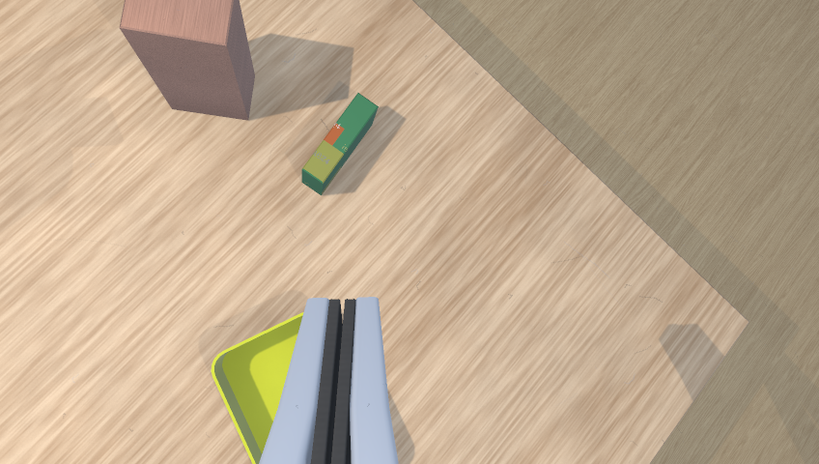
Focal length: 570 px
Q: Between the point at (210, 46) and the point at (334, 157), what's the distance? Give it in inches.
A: ~4.1 in
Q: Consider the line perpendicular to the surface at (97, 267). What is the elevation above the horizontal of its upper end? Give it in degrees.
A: ~90°
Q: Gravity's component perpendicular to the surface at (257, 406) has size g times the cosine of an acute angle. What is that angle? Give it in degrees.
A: ~0°
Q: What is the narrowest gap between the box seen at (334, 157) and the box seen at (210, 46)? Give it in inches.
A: ~2.2 in
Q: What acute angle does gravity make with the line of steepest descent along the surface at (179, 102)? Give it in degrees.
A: ~0°
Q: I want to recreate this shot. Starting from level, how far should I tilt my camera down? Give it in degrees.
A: ~77°
